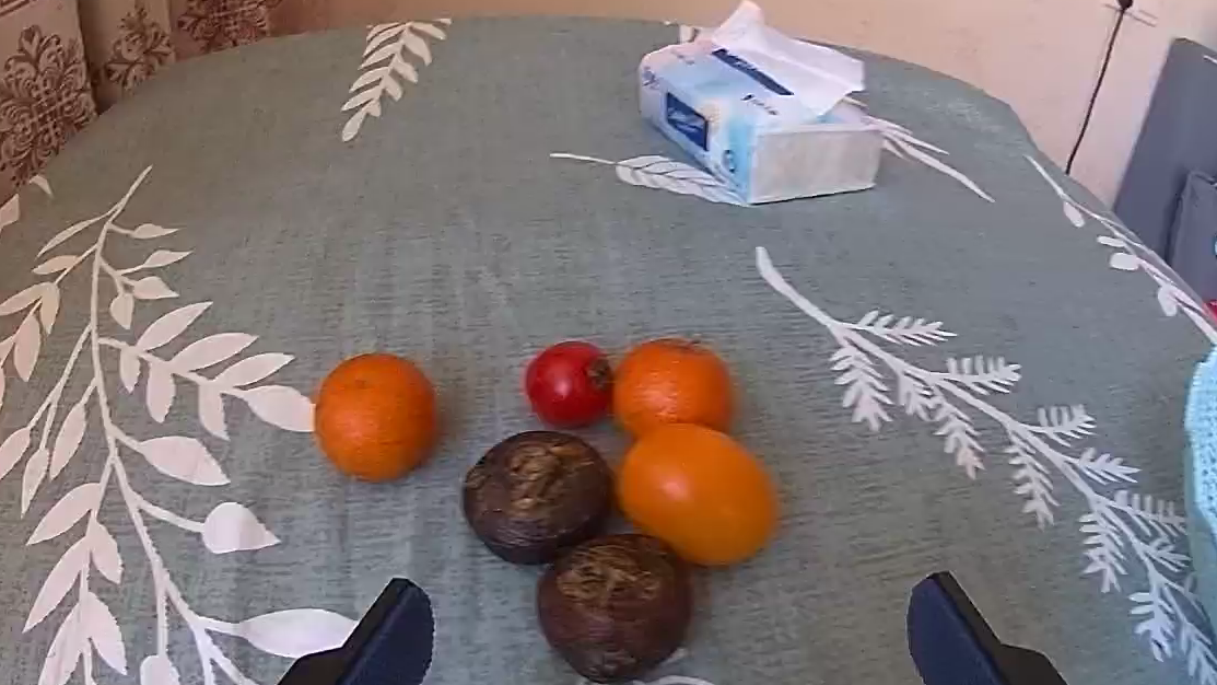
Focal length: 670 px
How wide should I open the fingers to get around the oval orange fruit at (691,489)? In cm, please.
4.5cm
Could you tell me the width of the small brown kiwi-like fruit at (612,603)? In cm, please.
3.9cm
Measure how far the small brown kiwi-like fruit at (612,603) and the oval orange fruit at (691,489) are from each other. In cm, please.
3.6cm
Out of the tissue box and the oval orange fruit at (691,489), which one is the farther away?
the tissue box
From where this photo was taken, how far away is the small brown kiwi-like fruit at (612,603)? In cm, please.
15.5cm
